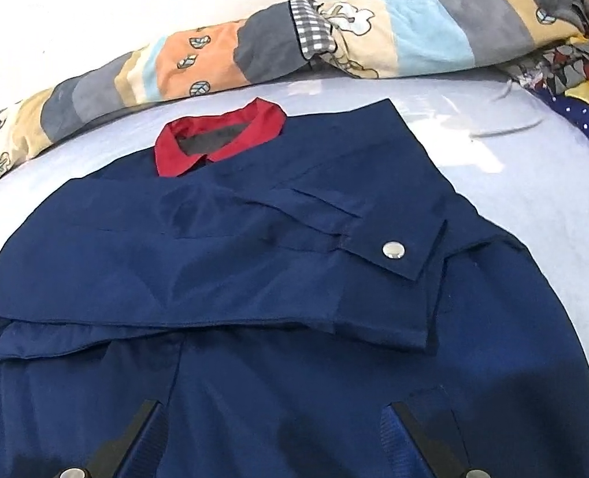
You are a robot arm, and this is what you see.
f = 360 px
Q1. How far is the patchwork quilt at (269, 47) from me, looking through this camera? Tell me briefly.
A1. The distance from the camera to the patchwork quilt at (269, 47) is 22in.

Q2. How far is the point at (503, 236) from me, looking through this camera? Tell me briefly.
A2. The distance from the camera to the point at (503, 236) is 9in.

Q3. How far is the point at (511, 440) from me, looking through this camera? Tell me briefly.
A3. The distance from the camera to the point at (511, 440) is 5in.

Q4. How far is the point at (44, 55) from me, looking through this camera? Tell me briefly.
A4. The distance from the camera to the point at (44, 55) is 38in.

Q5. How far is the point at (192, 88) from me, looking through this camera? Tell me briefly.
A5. The distance from the camera to the point at (192, 88) is 25in.

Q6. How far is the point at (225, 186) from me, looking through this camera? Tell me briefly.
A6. The distance from the camera to the point at (225, 186) is 13in.

